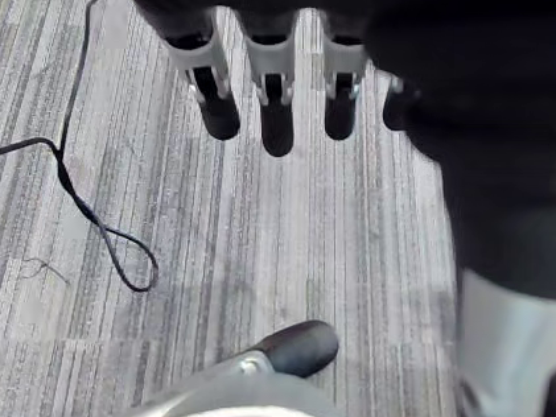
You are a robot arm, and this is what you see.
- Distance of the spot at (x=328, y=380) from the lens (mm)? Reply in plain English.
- Measured from the camera, the spot at (x=328, y=380) is 565mm away.
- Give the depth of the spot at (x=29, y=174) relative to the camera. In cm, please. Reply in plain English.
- In this image, the depth of the spot at (x=29, y=174) is roughly 64.1cm.
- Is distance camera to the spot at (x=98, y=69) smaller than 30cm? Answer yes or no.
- No
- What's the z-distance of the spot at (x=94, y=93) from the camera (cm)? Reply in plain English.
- The spot at (x=94, y=93) has a depth from the camera of 68.7cm.
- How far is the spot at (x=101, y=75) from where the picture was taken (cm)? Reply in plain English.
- The camera is separated from the spot at (x=101, y=75) by 69.7cm.
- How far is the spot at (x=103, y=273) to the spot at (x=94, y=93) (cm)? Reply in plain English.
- The spot at (x=94, y=93) lies at a distance from the spot at (x=103, y=273) of about 30.6cm.
